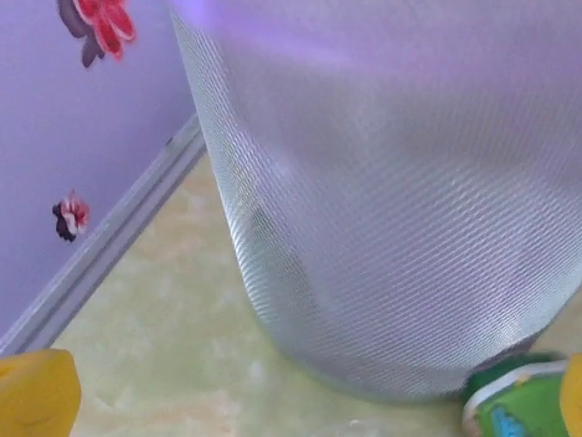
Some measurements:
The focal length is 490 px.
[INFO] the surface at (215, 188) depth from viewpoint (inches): 17
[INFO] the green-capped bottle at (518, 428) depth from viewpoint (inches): 9
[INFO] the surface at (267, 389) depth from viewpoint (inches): 12
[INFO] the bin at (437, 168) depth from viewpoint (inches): 5
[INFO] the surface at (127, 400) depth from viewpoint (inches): 12
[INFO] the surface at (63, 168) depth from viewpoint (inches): 16
